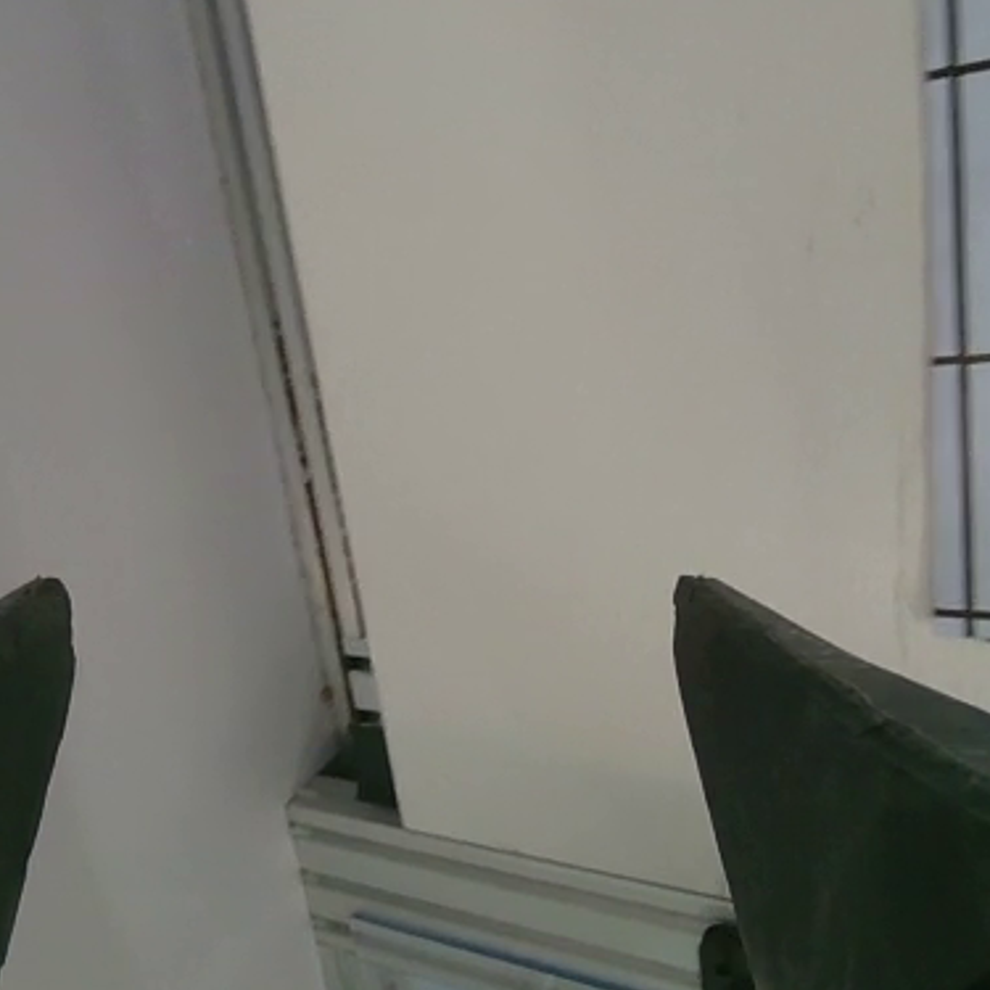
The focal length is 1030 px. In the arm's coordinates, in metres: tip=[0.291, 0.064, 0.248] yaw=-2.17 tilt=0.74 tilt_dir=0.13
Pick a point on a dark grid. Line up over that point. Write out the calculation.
Dark grid: pixel (954, 69)
Spot straight below the gripper: (748, 319)
Error right in the picture ≈ 0.049 m
Error up in the picture ≈ 0.076 m
Picture right, in the arm's axes = (cos(yaw), sin(yaw)) = (cos(-2.17), sin(-2.17)) = (-0.564, -0.826)
Picture up, in the arm's axes = (-sin(yaw), cos(yaw)) = (0.826, -0.564)
Move = error right × picture right + error up × picture up = 0.049 × (-0.564, -0.826) + 0.076 × (0.826, -0.564) = (0.035, -0.083) m
Goal = tip + move = (0.291, 0.064) + (0.035, -0.083) = (0.326, -0.019) m
Length of the move = √(0.035² + (-0.083)²) = 0.090 m
Lined up before moving (within 0.02 m)? 0.090 ≥ 0.02, so no
